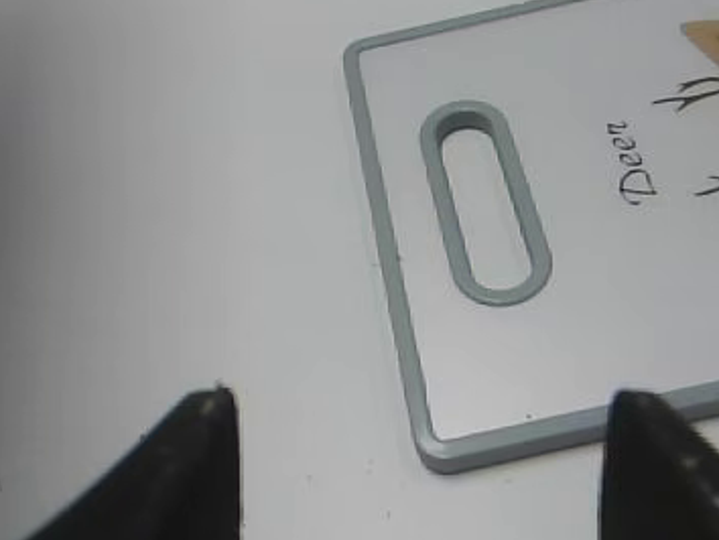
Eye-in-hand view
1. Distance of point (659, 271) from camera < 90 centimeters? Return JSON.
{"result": true}
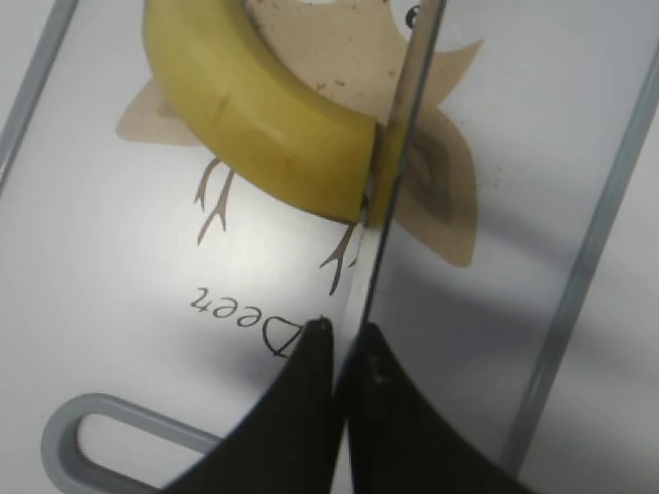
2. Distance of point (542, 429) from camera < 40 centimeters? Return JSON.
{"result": true}
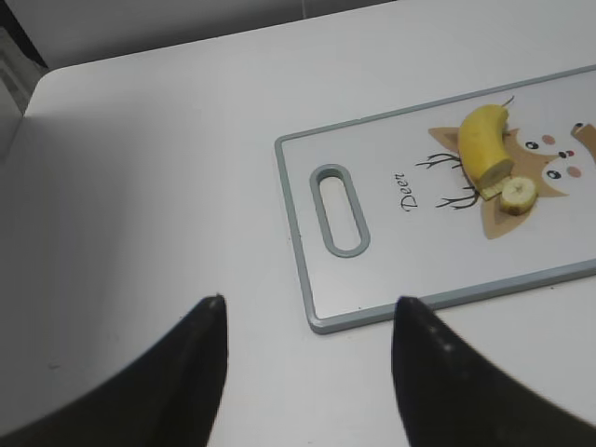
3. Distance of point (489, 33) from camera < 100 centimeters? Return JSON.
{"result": true}
